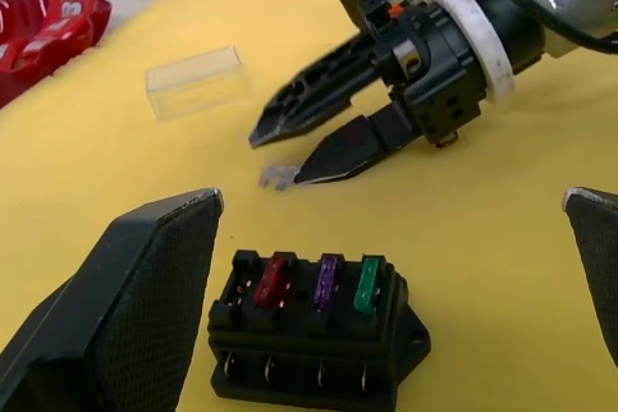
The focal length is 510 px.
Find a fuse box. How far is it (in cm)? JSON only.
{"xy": [316, 337], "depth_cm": 16.0}
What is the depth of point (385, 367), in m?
0.158
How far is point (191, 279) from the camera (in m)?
0.084
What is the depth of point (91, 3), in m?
0.492
